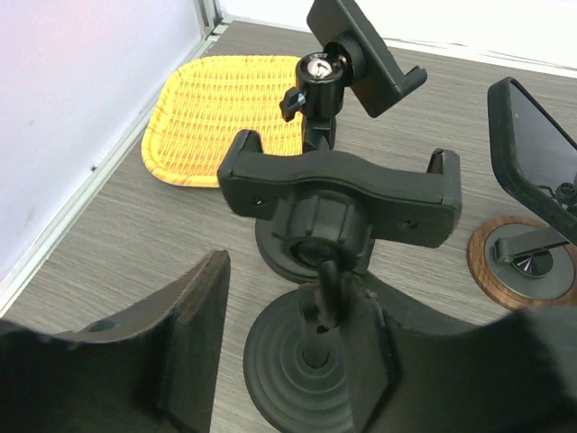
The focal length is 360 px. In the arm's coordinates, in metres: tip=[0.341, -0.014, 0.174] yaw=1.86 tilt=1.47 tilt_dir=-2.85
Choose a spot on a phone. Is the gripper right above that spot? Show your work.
Phone: pixel (534, 153)
Where the gripper would land: (281, 261)
Gap right in the picture ≈ 0.132 m
Gap up in the picture ≈ 0.061 m
Picture right, in the arm's axes = (cos(yaw), sin(yaw)) = (cos(1.86), sin(1.86)) = (-0.285, 0.958)
Picture up, in the arm's axes = (-sin(yaw), cos(yaw)) = (-0.958, -0.285)
Move = gap right · picture right + gap up · picture up = 0.132 · (-0.285, 0.958) + 0.061 · (-0.958, -0.285) = (-0.096, 0.109) m
Goal = tip + move = (0.341, -0.014) + (-0.096, 0.109) = (0.245, 0.095) m
Length of the move = √((-0.096)² + 0.109²) = 0.145 m
Lined up (within 0.02 m)? 0.145 ≥ 0.02, so no
